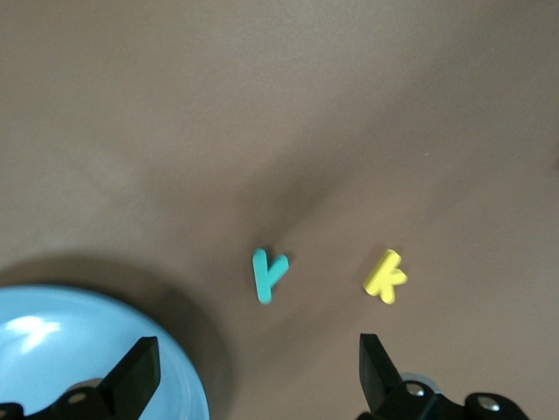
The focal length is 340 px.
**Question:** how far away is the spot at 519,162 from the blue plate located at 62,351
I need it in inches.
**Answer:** Estimated: 12.9 inches.

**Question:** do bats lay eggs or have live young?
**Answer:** Bats are mammals and give birth to live young.

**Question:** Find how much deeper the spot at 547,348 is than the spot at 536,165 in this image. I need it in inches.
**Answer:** The spot at 547,348 sits 1.6 inches further back.

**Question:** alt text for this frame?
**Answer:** Two small letter-shaped pieces and a shiny blue round dish on a plain brownish surface, with black gripper fingers at the bottom edge.

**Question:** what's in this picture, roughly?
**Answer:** A gripper's view of a plain tan-grey surface with a teal Y, a yellow K and part of a glossy blue dish in the bottom left corner.

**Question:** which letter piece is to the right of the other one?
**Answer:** the yellow K

